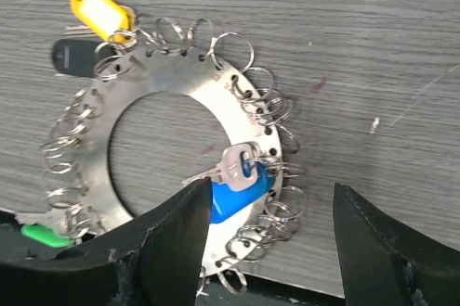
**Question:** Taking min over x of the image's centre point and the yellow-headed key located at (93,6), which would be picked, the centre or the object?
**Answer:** the object

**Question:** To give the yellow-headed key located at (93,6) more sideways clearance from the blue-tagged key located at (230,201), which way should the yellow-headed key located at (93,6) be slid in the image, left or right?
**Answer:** left

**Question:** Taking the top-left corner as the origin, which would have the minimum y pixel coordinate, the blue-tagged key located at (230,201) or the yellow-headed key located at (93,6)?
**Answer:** the yellow-headed key

